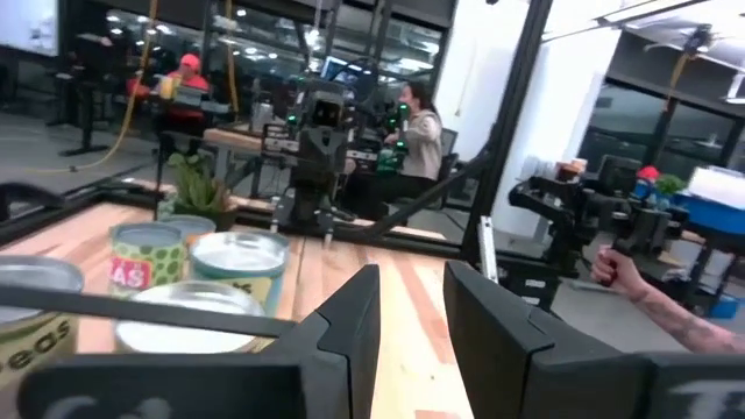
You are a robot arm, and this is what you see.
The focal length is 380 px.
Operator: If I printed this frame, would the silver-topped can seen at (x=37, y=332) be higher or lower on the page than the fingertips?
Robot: Lower
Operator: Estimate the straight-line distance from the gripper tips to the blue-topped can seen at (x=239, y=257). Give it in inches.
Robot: About 7.5 in
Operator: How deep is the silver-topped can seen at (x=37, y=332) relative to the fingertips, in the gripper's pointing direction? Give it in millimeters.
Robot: About 40 mm
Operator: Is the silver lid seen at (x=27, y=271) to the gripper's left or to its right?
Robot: Left
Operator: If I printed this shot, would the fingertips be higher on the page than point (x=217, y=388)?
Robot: Yes
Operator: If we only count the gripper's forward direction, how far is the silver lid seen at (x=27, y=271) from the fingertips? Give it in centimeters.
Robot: About 7.3 cm
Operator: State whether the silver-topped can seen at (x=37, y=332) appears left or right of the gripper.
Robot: Left
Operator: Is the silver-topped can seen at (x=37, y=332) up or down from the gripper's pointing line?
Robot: Down
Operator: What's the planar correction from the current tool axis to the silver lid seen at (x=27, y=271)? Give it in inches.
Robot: Left 7.5 in / down 1.5 in
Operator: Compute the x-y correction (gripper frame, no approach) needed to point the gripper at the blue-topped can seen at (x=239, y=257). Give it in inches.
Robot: Left 4.2 in / down 2.5 in
